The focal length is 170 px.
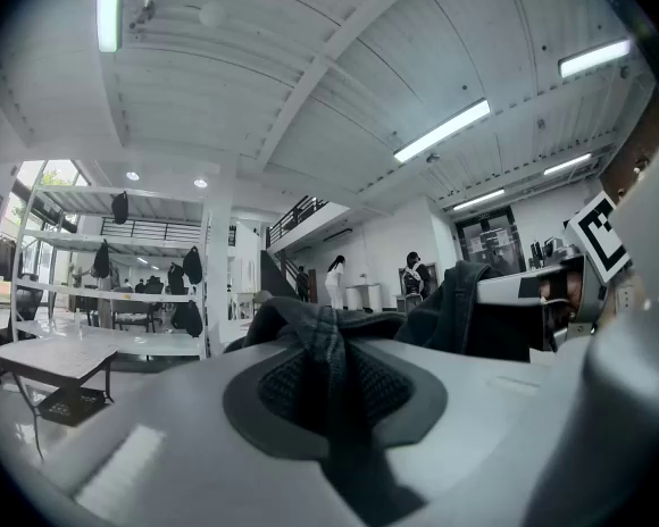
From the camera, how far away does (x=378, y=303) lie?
154.47 inches

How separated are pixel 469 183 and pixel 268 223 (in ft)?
25.446

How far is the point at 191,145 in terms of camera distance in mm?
1527

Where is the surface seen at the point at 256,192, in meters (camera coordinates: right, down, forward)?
(-3.256, -3.105, 6.854)

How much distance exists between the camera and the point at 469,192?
3.121m

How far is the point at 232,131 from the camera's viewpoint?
5.027 feet

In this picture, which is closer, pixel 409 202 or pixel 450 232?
pixel 409 202

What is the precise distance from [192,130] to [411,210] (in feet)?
13.882

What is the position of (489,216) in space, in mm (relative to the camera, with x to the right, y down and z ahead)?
(4931, -1368, 4003)

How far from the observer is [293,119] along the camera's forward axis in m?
1.538

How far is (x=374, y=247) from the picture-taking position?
4398 millimetres

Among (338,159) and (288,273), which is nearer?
(338,159)

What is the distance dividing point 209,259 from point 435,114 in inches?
121.66

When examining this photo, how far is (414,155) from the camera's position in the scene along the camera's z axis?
1.702m

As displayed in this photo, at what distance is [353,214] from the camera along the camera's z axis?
423.9 cm

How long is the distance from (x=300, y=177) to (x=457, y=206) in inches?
144.71

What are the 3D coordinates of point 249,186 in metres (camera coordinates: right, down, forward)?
(-3.465, -3.260, 6.552)

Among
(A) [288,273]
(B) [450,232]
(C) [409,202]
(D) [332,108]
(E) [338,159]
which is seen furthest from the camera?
(A) [288,273]

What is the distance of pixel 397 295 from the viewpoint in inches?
144.49

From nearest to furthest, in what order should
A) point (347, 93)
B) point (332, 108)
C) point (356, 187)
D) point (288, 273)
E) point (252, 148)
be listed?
point (347, 93) < point (332, 108) < point (252, 148) < point (356, 187) < point (288, 273)

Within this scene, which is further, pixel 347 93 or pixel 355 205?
pixel 355 205

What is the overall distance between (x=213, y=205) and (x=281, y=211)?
21.283ft

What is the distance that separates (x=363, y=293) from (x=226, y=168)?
12.881 ft
